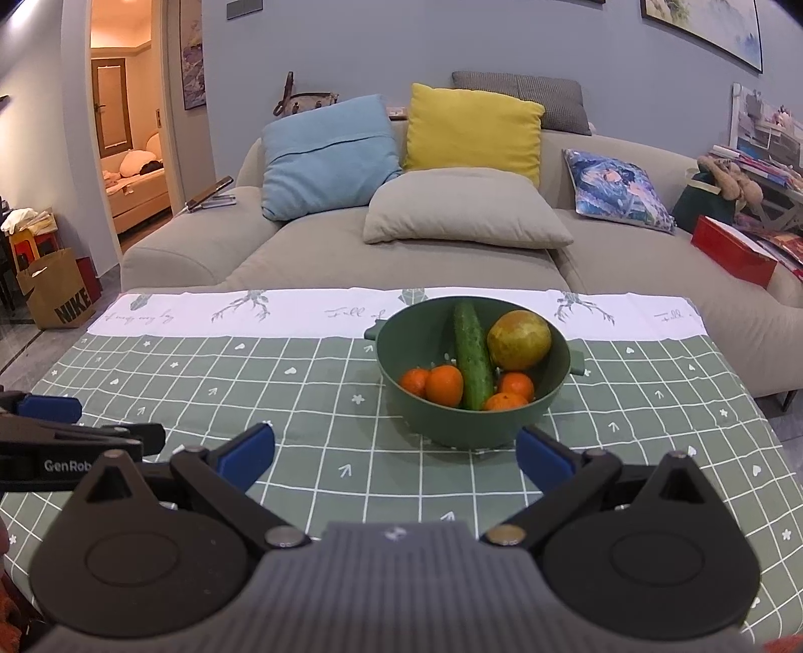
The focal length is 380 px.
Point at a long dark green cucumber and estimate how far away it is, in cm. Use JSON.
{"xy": [470, 338], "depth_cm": 40.6}
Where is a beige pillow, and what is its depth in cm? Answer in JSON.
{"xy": [481, 205], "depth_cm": 77.9}
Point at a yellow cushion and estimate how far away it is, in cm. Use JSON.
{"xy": [455, 128], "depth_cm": 105.5}
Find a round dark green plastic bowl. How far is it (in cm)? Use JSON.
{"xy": [419, 336], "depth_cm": 45.4}
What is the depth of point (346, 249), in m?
0.80
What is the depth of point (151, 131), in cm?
367.4
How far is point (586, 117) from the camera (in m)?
1.12
